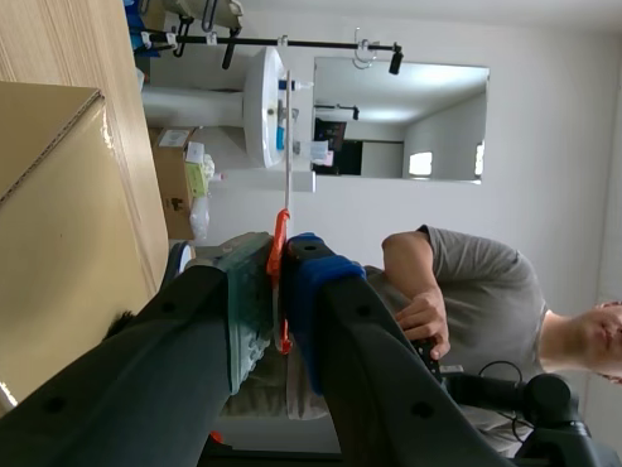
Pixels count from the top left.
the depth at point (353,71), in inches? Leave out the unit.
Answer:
97.4
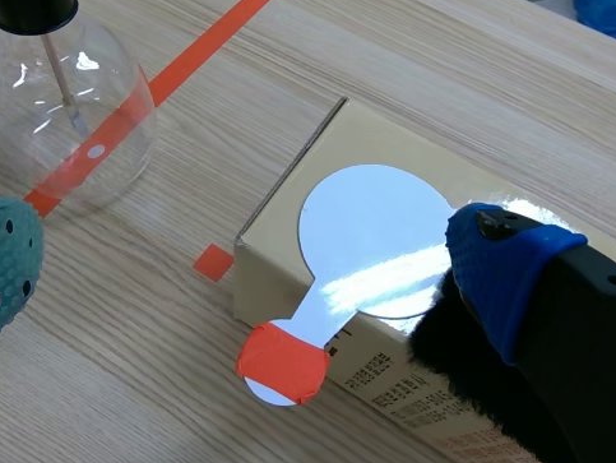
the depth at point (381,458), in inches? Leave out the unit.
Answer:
10.5
